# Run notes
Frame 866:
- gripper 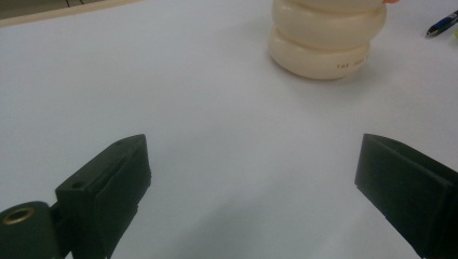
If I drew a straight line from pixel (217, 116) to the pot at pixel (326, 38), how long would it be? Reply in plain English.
Around 113mm, point to point.

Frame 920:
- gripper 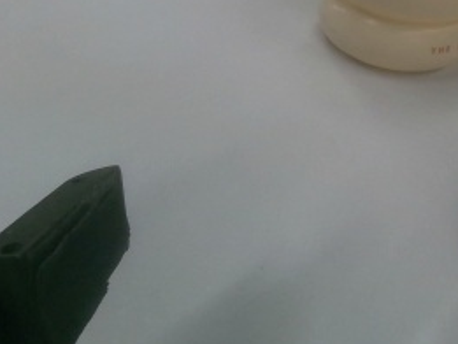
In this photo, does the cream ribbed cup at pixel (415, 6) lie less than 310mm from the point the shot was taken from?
Yes

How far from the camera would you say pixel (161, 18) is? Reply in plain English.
Estimated at 273mm.

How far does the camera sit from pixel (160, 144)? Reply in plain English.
Somewhere near 195mm.

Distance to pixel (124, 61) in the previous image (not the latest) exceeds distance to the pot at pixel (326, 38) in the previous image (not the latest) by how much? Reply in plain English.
Close to 55mm.

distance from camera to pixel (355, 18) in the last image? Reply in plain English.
About 212mm from the camera.

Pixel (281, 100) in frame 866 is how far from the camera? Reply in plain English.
Close to 214mm.

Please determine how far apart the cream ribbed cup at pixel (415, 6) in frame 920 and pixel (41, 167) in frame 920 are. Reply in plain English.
They're about 204mm apart.

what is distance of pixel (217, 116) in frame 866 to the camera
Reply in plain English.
The camera is 198mm from pixel (217, 116) in frame 866.

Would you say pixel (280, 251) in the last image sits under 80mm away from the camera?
No

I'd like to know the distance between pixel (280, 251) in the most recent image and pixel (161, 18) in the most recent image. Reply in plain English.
roughly 197mm

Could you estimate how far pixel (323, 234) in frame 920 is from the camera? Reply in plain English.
It's about 159mm away.

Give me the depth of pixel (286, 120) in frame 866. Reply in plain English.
It's about 197mm away.

